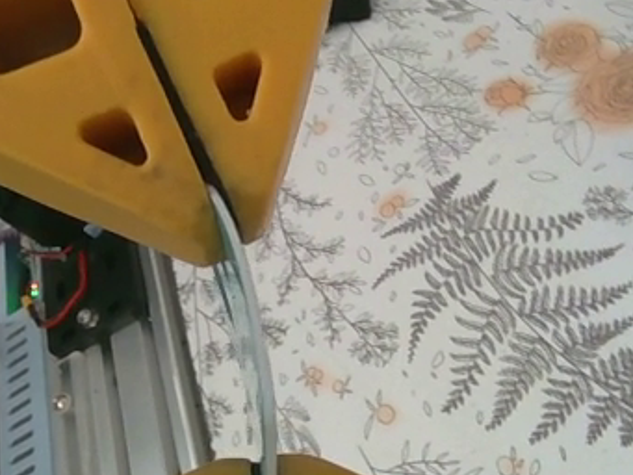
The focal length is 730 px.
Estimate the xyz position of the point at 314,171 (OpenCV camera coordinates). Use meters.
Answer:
(-0.002, -0.037, 0.417)

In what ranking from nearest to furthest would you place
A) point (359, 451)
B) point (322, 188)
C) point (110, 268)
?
point (359, 451) → point (322, 188) → point (110, 268)

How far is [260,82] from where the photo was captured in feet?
0.233

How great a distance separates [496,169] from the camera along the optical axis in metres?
0.363

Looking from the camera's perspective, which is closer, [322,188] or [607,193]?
[607,193]

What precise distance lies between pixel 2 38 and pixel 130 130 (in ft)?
0.057

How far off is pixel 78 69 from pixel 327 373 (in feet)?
0.976

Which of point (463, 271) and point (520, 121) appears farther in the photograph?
point (520, 121)

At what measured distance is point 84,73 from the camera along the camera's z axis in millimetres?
66

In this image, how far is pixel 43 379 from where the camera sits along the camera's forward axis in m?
0.434

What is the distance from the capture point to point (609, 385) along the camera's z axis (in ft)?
0.961

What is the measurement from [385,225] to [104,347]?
0.184 metres

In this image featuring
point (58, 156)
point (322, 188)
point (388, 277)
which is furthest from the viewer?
point (322, 188)

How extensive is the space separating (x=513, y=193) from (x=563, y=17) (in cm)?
10.7

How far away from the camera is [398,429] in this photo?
32.2 centimetres

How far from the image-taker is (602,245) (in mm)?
321

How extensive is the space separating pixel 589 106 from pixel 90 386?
0.306 metres

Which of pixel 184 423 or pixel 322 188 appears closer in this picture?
pixel 184 423

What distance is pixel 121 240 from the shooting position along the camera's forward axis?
44.9cm

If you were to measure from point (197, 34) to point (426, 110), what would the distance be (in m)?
0.343

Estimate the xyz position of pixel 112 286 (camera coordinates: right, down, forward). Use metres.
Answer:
(-0.123, 0.030, 0.434)

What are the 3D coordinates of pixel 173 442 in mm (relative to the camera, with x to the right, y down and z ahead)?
(-75, 107, 378)

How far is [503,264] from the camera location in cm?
33.8
